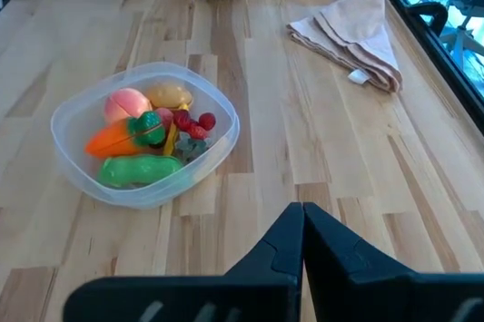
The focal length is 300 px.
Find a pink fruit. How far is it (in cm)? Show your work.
Location: (127, 102)
Edges: (104, 108), (147, 99)
Size in pixels = √((147 − 104)² + (108 − 99)²) = 44 px
Real size ≈ 4.5 cm
Distance = focal length × real size ÷ size in pixels = 300 × 4.5 ÷ 44 = 30.7 cm
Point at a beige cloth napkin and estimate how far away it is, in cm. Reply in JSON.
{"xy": [342, 33], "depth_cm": 50.1}
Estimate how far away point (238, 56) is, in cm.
46.2
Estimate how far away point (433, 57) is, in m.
0.492
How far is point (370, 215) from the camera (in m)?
0.314
